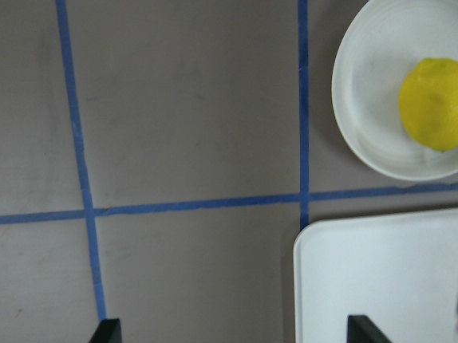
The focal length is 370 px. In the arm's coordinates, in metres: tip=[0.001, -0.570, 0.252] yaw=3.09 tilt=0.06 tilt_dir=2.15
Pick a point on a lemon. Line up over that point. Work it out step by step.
Lemon: at (428, 92)
Where the gripper would land: (207, 207)
Offset right in the picture ≈ 0.200 m
Offset up in the picture ≈ 0.113 m
Picture right, in the arm's axes = (cos(yaw), sin(yaw)) = (cos(3.09), sin(3.09)) = (-0.999, 0.052)
Picture up, in the arm's axes = (-sin(yaw), cos(yaw)) = (-0.052, -0.999)
Move = offset right × picture right + offset up × picture up = 0.200 × (-0.999, 0.052) + 0.113 × (-0.052, -0.999) = (-0.206, -0.102) m
New position = tip + move = (0.001, -0.570) + (-0.206, -0.102) = (-0.205, -0.672) m
Distance to move = √((-0.206)² + (-0.102)²) = 0.230 m
Lined up already (within 0.02 m)? 0.230 ≥ 0.02, so no
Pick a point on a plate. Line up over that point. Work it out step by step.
Plate: at (392, 33)
Where the gripper would land: (207, 207)
Offset right in the picture ≈ 0.192 m
Offset up in the picture ≈ 0.176 m
Picture right, in the arm's axes = (cos(yaw), sin(yaw)) = (cos(3.09), sin(3.09)) = (-0.999, 0.052)
Picture up, in the arm's axes = (-sin(yaw), cos(yaw)) = (-0.052, -0.999)
Move = offset right × picture right + offset up × picture up = 0.192 × (-0.999, 0.052) + 0.176 × (-0.052, -0.999) = (-0.201, -0.166) m
New position = tip + move = (0.001, -0.570) + (-0.201, -0.166) = (-0.200, -0.736) m
Distance to move = √((-0.201)² + (-0.166)²) = 0.261 m
Lined up already (within 0.02 m)? 0.261 ≥ 0.02, so no
